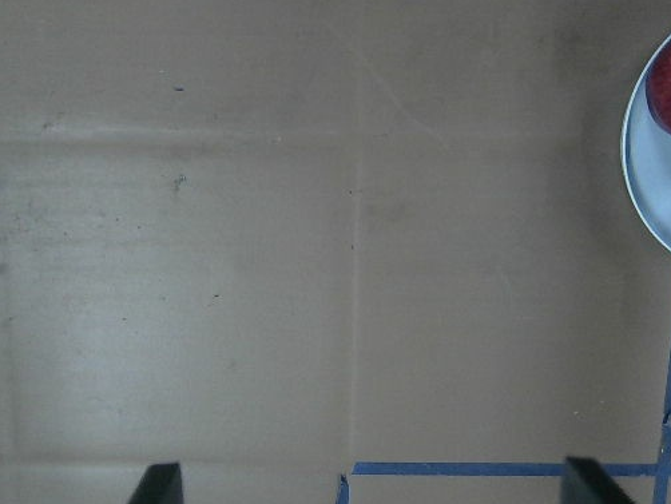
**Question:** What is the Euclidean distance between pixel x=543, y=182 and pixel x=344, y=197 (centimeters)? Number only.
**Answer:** 13.5

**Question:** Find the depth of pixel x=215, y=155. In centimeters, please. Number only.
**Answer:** 41.1

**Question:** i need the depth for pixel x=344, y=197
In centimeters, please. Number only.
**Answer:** 41.8

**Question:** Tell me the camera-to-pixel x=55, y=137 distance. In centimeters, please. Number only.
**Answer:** 40.6

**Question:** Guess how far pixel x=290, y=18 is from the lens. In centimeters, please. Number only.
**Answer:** 39.8

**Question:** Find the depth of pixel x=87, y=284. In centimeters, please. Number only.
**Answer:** 42.3

